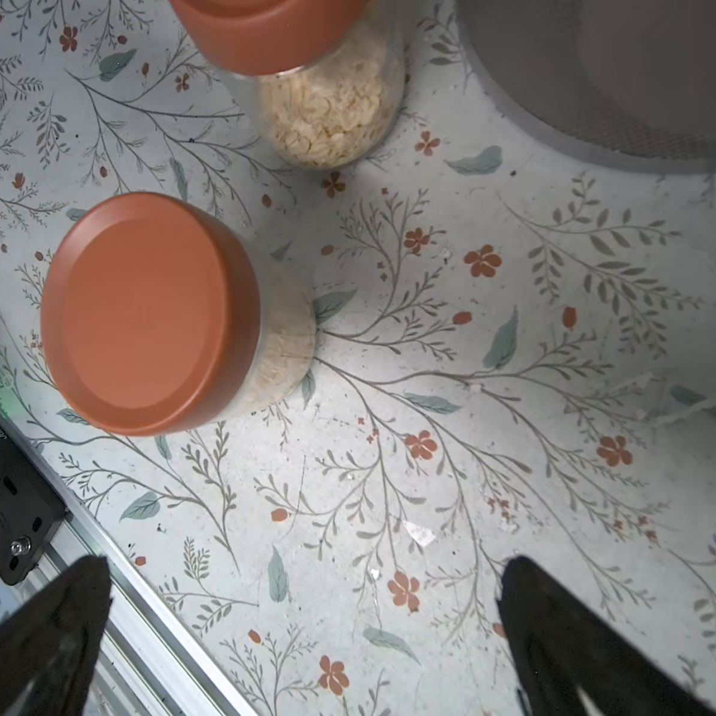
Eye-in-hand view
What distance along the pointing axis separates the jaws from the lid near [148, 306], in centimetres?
6.4cm.
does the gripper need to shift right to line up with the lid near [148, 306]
Nope.
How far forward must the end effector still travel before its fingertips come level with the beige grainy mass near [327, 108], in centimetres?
15.3cm.
